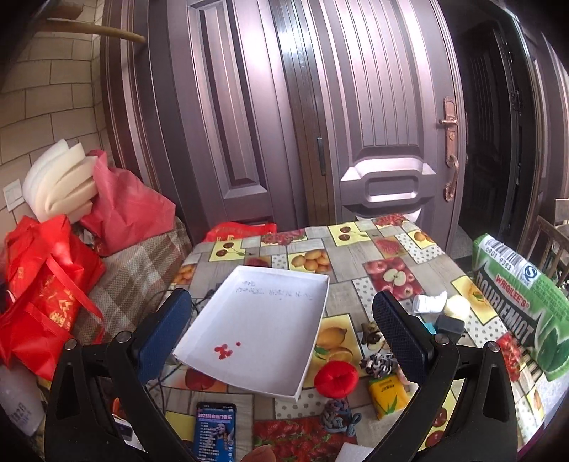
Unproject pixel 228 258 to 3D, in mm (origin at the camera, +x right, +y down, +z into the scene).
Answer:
(-169, 78, 684)

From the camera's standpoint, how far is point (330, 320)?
0.433 meters

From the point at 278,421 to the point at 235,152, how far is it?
867 mm

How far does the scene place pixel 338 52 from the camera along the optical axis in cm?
60.9

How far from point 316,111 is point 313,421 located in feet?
2.740

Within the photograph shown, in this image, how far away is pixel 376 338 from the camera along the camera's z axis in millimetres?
350

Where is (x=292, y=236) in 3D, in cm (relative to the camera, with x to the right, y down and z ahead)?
(3.8, 0.7, 75.1)

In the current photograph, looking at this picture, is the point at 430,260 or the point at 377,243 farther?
the point at 377,243

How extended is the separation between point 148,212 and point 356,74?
92.0 centimetres

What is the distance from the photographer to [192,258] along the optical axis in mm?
703

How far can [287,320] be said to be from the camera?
0.448 m

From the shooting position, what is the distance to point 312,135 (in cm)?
71.4

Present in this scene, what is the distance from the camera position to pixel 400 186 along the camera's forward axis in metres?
0.910

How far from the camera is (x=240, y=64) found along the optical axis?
605 mm

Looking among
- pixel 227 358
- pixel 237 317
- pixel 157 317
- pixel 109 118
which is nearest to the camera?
pixel 157 317

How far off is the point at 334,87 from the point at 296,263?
682 mm

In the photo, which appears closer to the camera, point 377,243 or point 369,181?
point 377,243

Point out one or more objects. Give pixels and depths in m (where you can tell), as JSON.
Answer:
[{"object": "red plush ball", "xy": [336, 377], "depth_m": 0.275}, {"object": "black charger block", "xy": [450, 324], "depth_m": 0.304}, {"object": "phone", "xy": [215, 432]}, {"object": "empty white tray", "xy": [228, 313], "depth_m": 0.482}, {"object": "large green Doublemint pillow", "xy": [516, 306]}, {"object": "grey-blue knotted rope", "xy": [338, 419]}]
